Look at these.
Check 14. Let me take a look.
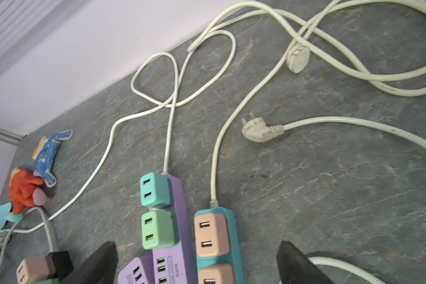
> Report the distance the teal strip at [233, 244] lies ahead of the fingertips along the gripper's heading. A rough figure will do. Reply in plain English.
It's 0.10 m.
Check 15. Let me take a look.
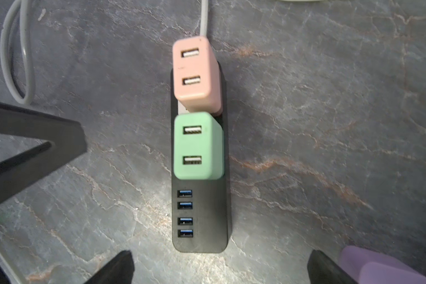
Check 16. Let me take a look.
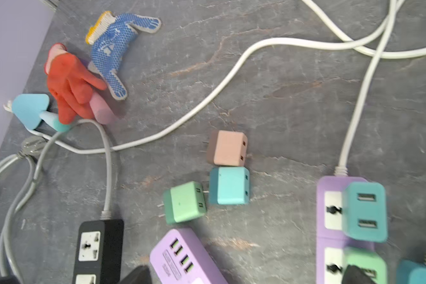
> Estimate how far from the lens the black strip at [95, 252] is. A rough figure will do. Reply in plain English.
It's 0.29 m away.
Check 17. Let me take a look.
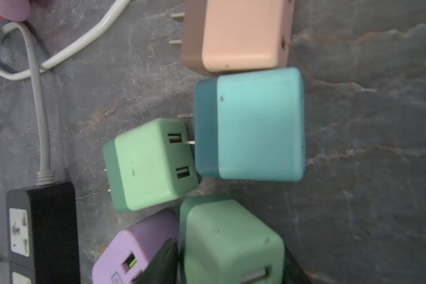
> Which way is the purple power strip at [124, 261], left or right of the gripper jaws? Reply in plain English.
Left, no doubt.
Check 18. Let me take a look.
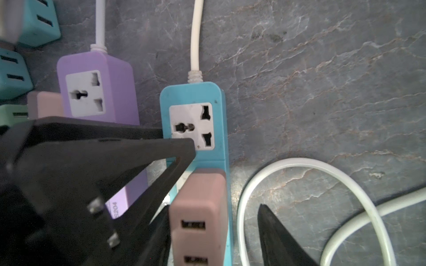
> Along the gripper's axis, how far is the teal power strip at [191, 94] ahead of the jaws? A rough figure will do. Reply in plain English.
0.05 m along the approach axis.
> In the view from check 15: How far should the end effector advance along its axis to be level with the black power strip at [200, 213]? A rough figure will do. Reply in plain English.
The black power strip at [200, 213]: 0.06 m.
